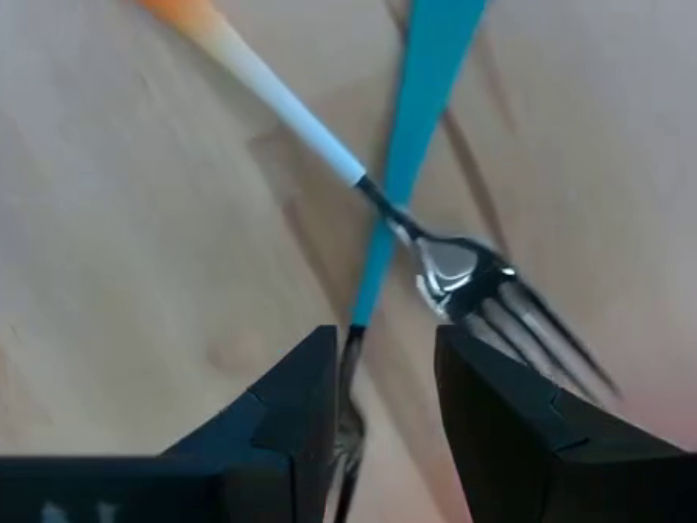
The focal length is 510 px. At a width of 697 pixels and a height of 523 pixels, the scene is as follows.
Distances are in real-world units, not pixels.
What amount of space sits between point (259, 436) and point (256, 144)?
0.082 m

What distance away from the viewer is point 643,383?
13.7 centimetres

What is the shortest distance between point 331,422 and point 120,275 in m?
0.078

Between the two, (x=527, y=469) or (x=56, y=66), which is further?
(x=56, y=66)

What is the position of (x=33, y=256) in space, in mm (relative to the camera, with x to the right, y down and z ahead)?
(-84, -1, 134)

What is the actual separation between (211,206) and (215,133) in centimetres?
1.8

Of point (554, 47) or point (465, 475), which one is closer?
point (465, 475)

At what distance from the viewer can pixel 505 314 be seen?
13.1 cm

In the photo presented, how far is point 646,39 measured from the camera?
0.116 m

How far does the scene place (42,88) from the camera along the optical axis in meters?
0.124

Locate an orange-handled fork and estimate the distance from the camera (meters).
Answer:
(323, 144), 0.124 meters

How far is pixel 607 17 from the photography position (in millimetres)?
115

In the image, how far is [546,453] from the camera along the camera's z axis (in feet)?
0.202

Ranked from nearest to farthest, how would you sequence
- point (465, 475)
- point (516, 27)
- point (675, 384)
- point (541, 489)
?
point (541, 489) < point (465, 475) < point (516, 27) < point (675, 384)

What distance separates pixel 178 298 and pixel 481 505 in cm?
9.0

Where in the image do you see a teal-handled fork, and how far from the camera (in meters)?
(403,136), 0.122 meters

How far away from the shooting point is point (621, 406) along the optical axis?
0.139m

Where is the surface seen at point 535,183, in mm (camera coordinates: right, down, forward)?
(46, -19, 125)

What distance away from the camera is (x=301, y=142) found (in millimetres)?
124
